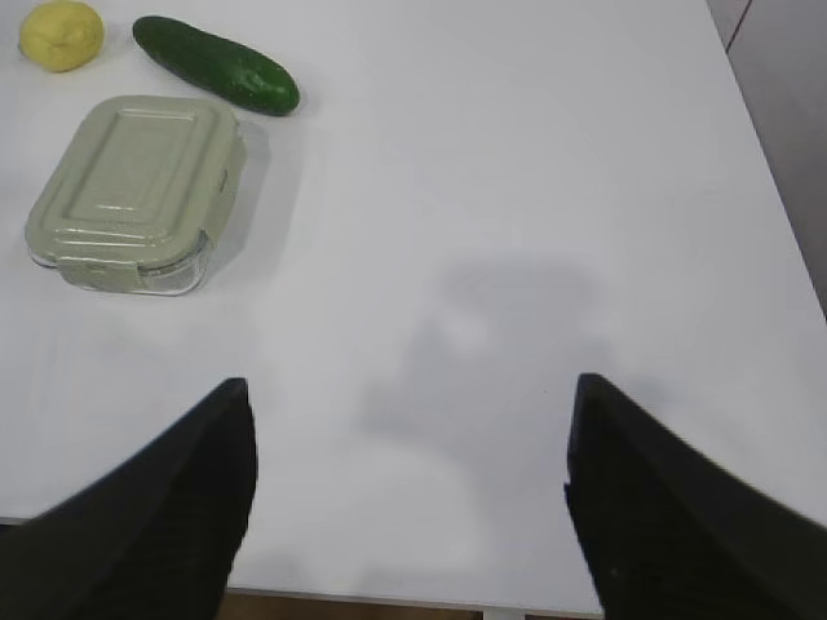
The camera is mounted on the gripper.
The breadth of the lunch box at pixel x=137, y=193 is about 11.1 cm.
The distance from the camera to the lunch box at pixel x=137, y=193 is 38.2 cm.
